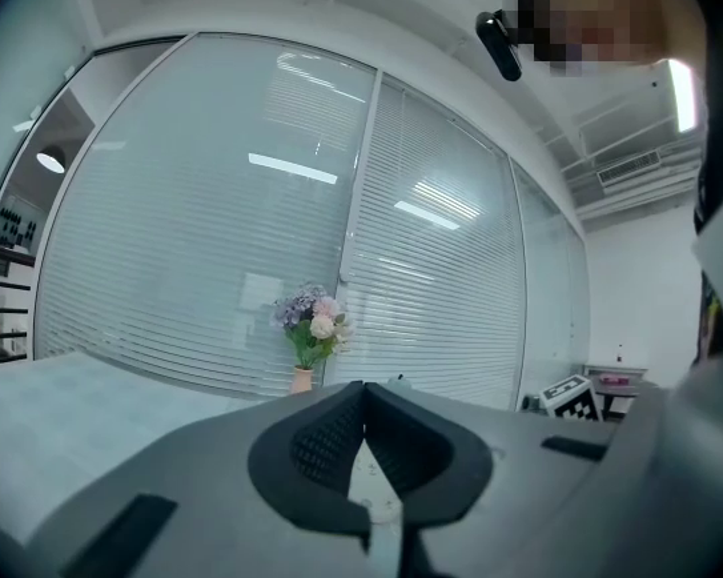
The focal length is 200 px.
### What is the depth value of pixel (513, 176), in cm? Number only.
111

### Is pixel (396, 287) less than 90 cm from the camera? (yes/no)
Yes.

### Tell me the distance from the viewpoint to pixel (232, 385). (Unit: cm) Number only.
46

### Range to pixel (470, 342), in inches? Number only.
31

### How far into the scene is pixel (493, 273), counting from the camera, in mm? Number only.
891

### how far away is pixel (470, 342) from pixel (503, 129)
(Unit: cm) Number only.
180

